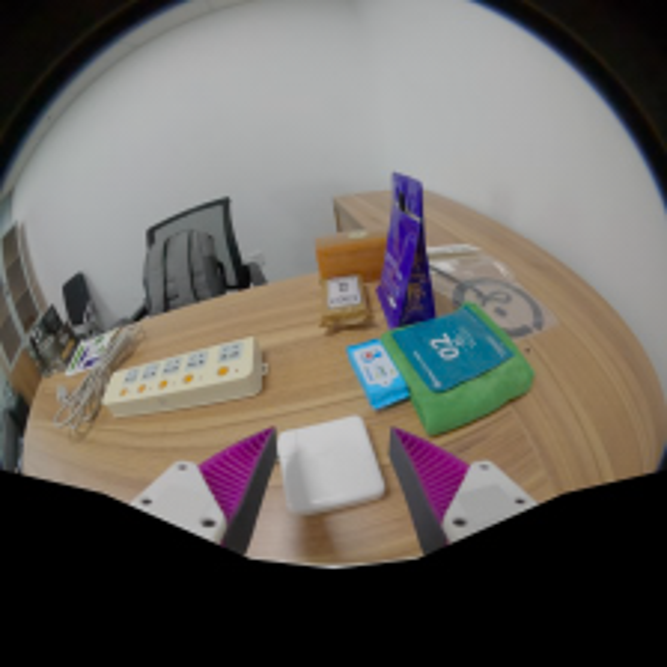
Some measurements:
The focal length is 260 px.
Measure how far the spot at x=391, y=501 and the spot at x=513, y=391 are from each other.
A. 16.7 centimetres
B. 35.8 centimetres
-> A
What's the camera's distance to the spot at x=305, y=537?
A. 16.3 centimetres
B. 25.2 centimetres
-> A
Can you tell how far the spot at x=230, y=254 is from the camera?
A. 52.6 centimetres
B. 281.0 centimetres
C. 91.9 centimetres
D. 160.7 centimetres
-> C
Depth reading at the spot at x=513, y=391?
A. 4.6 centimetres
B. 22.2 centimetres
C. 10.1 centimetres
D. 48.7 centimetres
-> B
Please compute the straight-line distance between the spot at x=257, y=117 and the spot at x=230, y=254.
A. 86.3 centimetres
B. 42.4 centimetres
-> A
